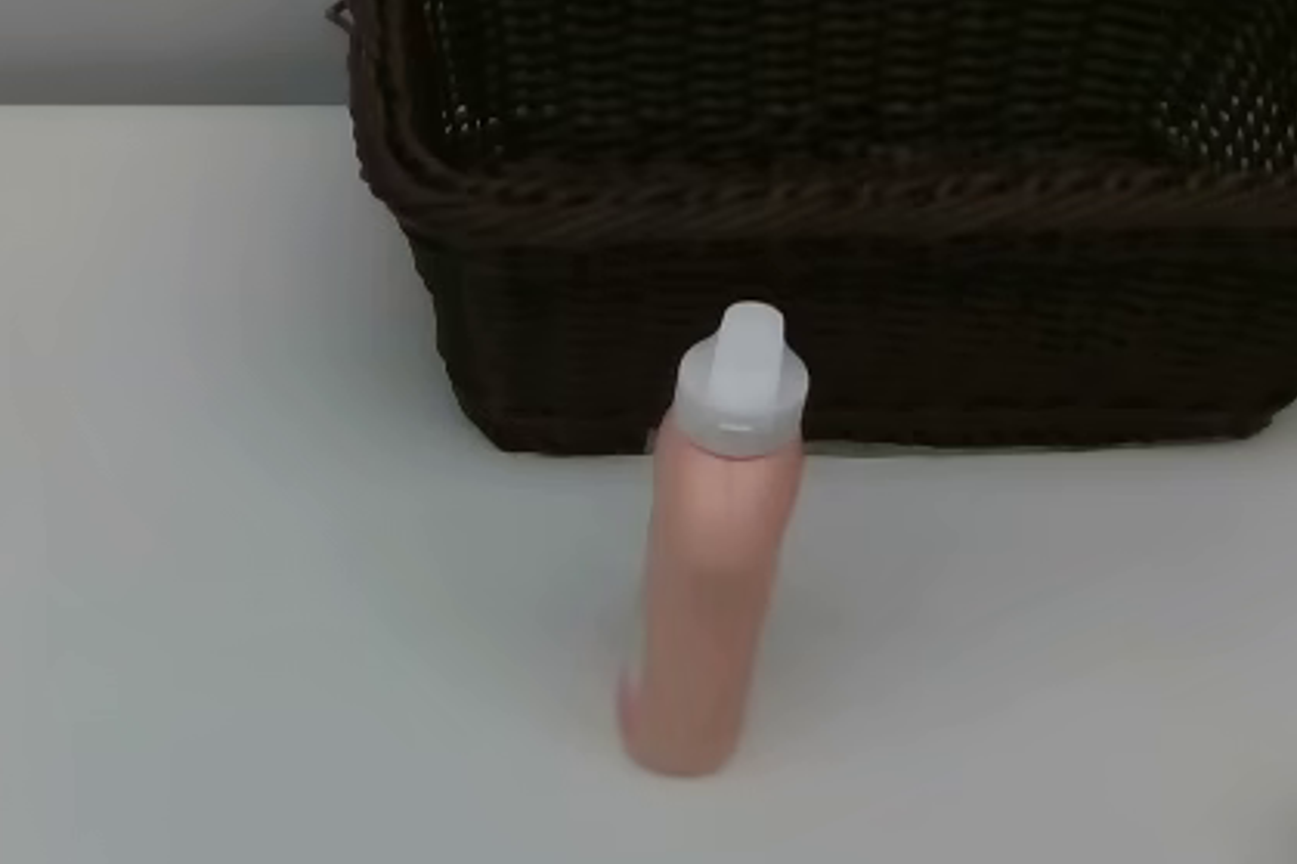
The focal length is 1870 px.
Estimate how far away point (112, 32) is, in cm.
67.1
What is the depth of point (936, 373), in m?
0.51
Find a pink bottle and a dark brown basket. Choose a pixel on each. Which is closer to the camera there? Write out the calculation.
Pink bottle: pixel (728, 441), depth ≈ 39.3 cm
Dark brown basket: pixel (1038, 199), depth ≈ 45.7 cm
Compare the depths: 39.3 < 45.7
Closer: pink bottle
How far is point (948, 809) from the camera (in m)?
0.46
